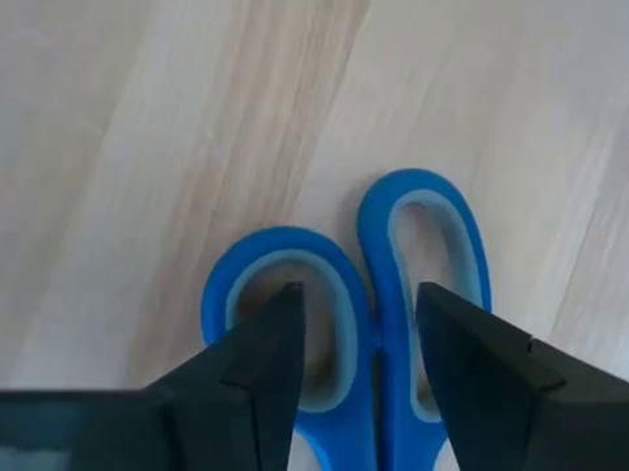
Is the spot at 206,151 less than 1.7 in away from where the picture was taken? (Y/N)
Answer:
N
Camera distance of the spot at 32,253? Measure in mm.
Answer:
Approximately 89 mm
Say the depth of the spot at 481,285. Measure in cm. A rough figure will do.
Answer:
Approximately 11 cm
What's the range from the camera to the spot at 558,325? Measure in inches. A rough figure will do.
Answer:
Approximately 5 in
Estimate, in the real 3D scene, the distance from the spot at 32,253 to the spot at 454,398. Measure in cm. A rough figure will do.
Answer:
Approximately 9 cm
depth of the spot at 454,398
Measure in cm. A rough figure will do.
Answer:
Approximately 8 cm
